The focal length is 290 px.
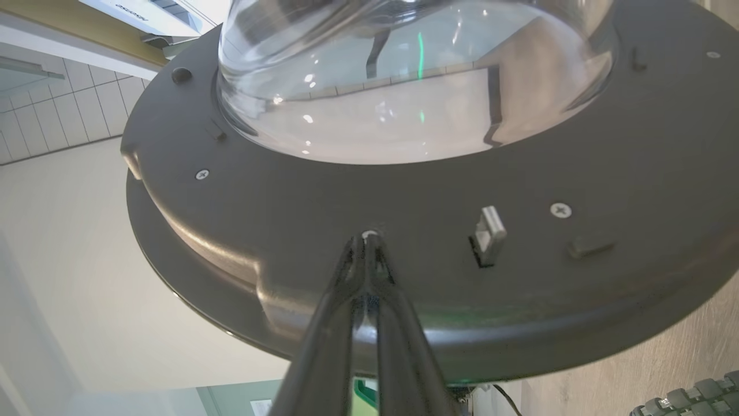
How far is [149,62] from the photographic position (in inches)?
17.62

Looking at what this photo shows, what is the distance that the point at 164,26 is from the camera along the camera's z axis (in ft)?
1.194

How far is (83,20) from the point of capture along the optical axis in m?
0.339

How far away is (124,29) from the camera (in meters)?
0.393
